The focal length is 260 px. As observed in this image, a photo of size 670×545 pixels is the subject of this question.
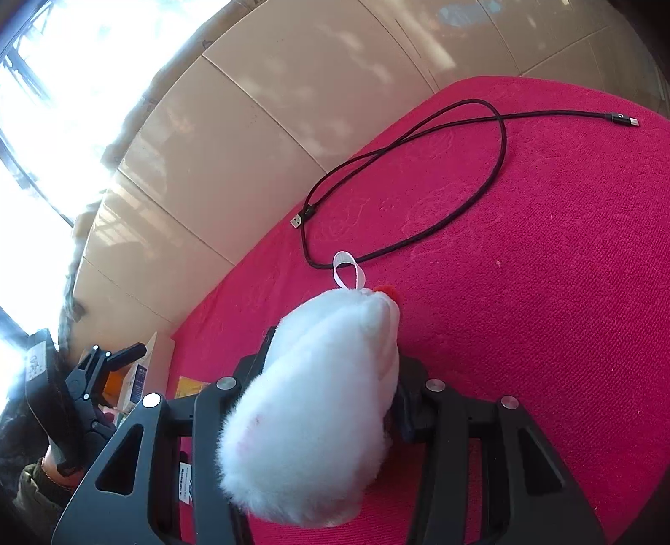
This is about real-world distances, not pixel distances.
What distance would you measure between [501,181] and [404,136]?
0.145 m

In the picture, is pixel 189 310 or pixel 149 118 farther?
pixel 189 310

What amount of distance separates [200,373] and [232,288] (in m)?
0.123

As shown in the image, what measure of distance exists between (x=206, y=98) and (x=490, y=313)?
1.169ft

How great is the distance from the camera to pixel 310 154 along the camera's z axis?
1.022 ft

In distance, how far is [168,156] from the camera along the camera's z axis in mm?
271

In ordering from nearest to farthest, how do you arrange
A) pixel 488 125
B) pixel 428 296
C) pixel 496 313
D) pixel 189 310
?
pixel 496 313, pixel 428 296, pixel 488 125, pixel 189 310

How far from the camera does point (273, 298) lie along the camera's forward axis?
240 millimetres

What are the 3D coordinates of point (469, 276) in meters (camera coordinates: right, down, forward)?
(0.067, 0.002, 0.117)

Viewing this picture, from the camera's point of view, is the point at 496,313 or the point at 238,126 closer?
the point at 496,313

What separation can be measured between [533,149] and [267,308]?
9.99 inches

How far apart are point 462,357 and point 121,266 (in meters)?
0.491

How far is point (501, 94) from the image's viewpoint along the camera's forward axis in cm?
17.2

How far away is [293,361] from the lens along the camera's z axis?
0.221 feet

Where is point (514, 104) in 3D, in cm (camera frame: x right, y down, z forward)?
(15.9, -14.8, 15.2)

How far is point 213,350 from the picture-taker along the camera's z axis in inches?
10.68

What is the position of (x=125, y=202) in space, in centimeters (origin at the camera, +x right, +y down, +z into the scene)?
(-31.3, -10.6, 28.5)

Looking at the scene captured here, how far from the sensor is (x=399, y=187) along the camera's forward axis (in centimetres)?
20.4

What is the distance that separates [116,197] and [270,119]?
26.0 cm

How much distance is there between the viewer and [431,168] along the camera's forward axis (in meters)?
0.188

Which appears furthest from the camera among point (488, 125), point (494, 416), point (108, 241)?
point (108, 241)

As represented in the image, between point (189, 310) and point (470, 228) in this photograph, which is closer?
point (470, 228)

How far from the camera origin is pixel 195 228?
1.106 feet
